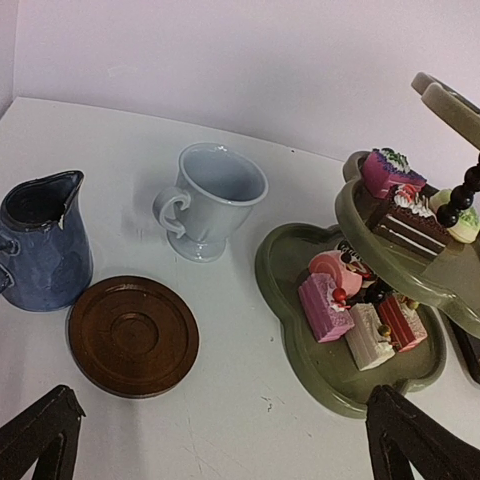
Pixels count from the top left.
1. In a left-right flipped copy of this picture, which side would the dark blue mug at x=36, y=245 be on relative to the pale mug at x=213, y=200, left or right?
right
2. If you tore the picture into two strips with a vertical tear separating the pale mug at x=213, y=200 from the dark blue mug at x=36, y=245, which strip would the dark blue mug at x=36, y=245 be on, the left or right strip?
left
